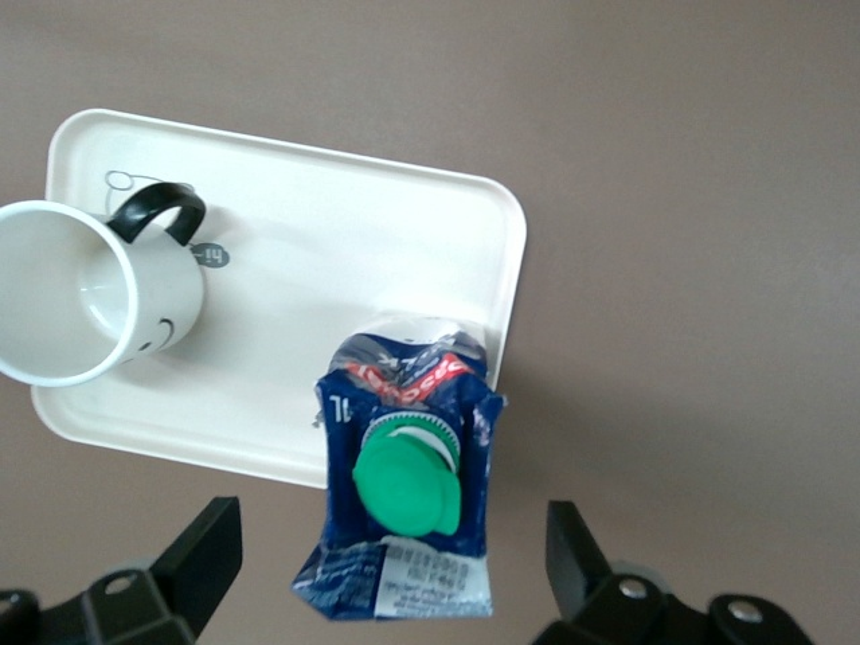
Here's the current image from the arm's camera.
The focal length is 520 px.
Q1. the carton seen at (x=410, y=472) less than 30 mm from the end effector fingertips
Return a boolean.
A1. true

